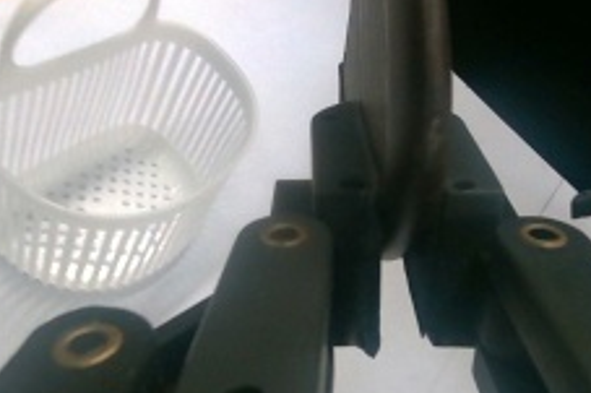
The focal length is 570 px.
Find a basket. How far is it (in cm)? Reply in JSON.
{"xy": [110, 126], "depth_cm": 34.7}
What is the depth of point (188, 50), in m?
0.319
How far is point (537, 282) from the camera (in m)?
0.071
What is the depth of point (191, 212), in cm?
27.6
